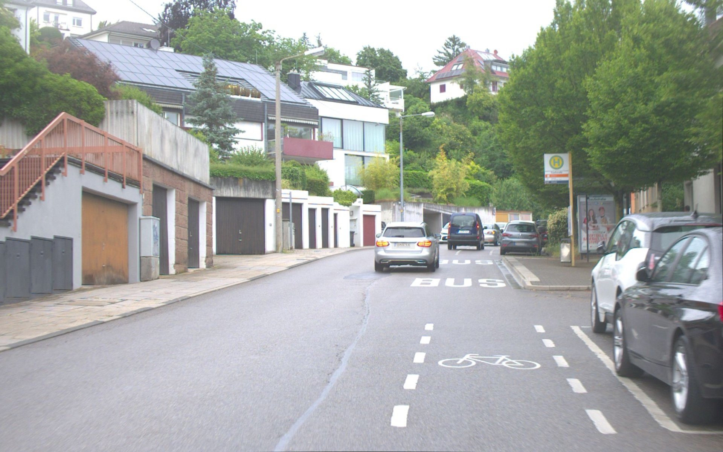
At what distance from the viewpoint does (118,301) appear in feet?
76.9

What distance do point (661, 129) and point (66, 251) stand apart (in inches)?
562

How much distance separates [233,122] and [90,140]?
166 ft

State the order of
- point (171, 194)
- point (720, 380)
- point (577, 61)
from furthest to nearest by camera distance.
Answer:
point (577, 61) → point (171, 194) → point (720, 380)

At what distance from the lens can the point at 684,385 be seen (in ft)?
31.3

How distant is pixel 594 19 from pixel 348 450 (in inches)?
1276

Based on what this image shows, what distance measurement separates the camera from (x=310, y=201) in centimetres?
6374

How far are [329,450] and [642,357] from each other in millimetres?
4426

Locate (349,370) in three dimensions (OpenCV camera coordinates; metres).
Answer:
(-0.09, 1.43, 12.42)

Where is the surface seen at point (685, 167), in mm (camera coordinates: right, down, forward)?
(7819, -1275, 30943)

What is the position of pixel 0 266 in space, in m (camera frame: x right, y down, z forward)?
(-6.02, 0.76, 21.67)

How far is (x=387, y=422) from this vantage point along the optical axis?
9.42 m

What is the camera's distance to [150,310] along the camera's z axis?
2204 centimetres

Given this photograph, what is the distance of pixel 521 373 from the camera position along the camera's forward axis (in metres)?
12.7

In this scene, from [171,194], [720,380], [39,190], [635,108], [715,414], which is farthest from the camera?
[171,194]

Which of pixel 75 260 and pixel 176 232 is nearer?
pixel 75 260

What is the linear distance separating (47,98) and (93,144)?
219 inches

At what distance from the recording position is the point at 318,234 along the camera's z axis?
63981 millimetres

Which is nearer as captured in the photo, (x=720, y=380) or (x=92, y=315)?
(x=720, y=380)

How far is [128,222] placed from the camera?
100 ft

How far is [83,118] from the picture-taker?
26333 mm

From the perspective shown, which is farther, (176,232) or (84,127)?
(176,232)

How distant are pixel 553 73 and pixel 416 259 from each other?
683 centimetres
